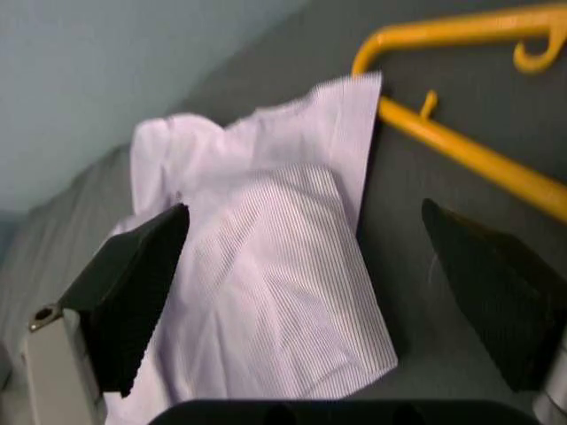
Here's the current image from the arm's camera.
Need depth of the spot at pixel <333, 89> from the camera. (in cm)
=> 23.3 centimetres.
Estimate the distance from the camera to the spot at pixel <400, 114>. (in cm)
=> 19.7 centimetres.
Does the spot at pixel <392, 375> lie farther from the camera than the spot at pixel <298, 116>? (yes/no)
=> No.
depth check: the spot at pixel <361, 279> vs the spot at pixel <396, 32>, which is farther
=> The spot at pixel <396, 32>.
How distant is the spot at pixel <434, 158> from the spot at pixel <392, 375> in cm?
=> 10.7 centimetres.
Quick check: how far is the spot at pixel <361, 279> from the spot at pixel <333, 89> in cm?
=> 11.9 centimetres.
